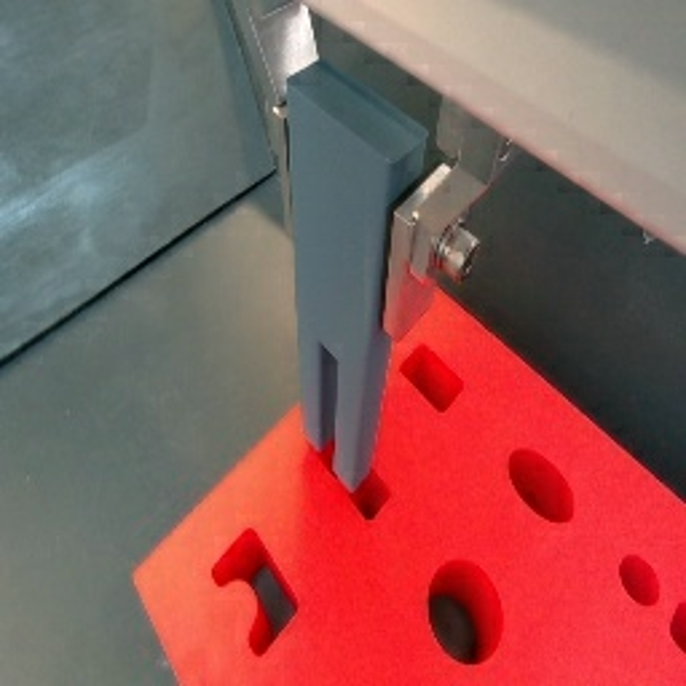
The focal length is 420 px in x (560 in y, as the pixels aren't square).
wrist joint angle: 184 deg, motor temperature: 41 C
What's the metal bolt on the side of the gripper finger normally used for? Fastening parts together
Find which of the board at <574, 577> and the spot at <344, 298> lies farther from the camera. The board is more distant.
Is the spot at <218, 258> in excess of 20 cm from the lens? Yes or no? Yes.
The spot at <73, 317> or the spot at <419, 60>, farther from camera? The spot at <73, 317> is further away.
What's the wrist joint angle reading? 184 deg
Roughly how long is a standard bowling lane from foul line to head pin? It's 60 feet, or about 18.3 metres.
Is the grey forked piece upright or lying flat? It's upright, with its prongs pointing down.
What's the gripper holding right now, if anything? It's holding a grey piece with a slot cut into its lower end.
